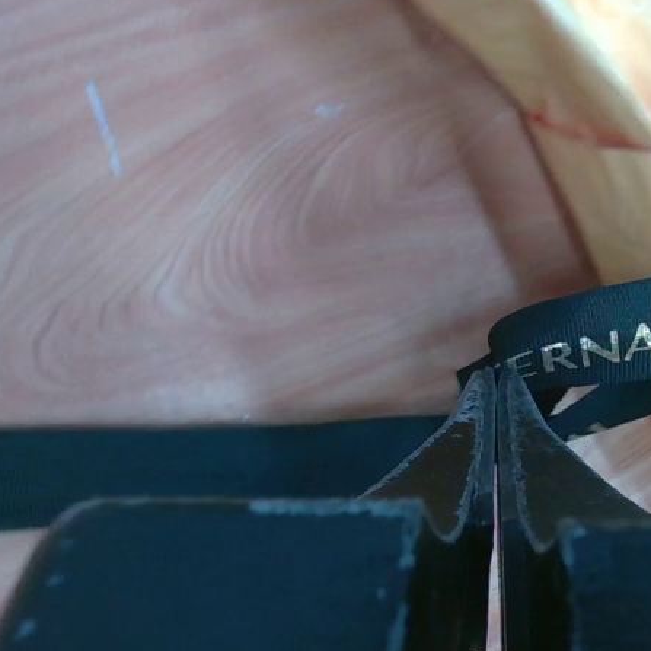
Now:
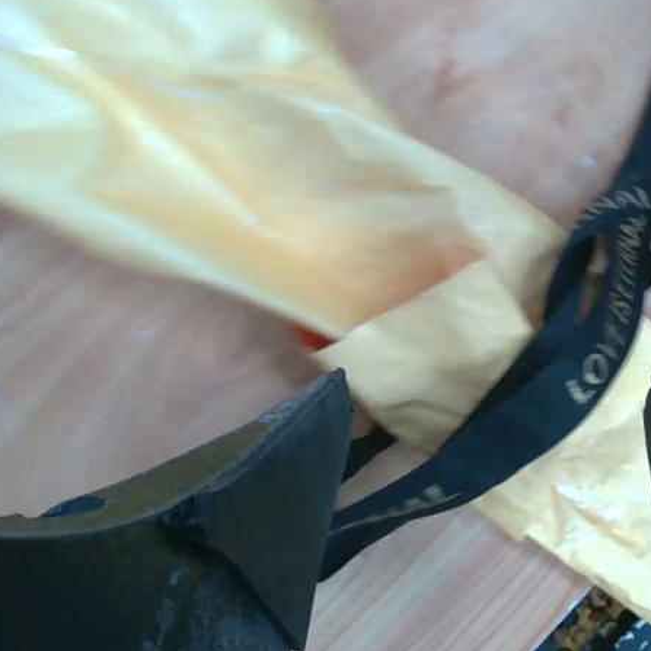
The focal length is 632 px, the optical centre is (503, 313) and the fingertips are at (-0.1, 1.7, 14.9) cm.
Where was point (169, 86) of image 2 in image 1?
out of view
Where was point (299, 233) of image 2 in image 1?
[615, 21]
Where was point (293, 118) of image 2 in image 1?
out of view
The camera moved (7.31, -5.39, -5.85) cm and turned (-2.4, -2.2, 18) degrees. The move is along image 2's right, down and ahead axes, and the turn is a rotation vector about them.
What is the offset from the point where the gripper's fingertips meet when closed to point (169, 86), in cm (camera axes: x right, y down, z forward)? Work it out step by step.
Match in image 1: out of view, so can't triangulate
Depth ≈ 16.7 cm
Right of the camera = (x - centre x) × depth / focal length = (169 - 503) × 16.7 / 632 = -8.8 cm
Down from the camera = (y - centre y) × depth / focal length = (86 - 313) × 16.7 / 632 = -6.0 cm
From the fingertips = (right, down, depth) - fingertips = (-8.8, -6.0, 16.7) - (-0.1, 1.7, 14.9) = (-8.7, -7.7, 1.8) cm
Would the fingertips close on that exact spot? no
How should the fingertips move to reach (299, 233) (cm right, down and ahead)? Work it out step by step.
Match in image 1: (615, 21)
Lens distortion: small
With the camera's turn undone = (615, 21) rotated by (2.4, 2.2, -18) degrees = (540, -38)
Parallax in y = -38 - 233 = -271 px
Pixels from centre = -38 - 313 = -351 px
Depth = (focal length × move down - pixels from centre × move ahead) / parallax = (632 × (-5.39) - (-351) × (-5.85)) / (-271) = (-3406.48 - 2053.35) / (-271) = -5459.83 / (-271) = 20.1 cm
Right of the camera = (x - centre x) × depth / focal length = (299 - 503) × 20.1 / 632 = -6.5 cm
Down from the camera = (y - centre y) × depth / focal length = (233 - 313) × 20.1 / 632 = -2.5 cm
From the fingertips = (right, down, depth) - fingertips = (-6.5, -2.5, 20.1) - (-0.1, 1.7, 14.9) = (-6.4, -4.2, 5.2) cm
Would the fingertips close on that exact spot? no
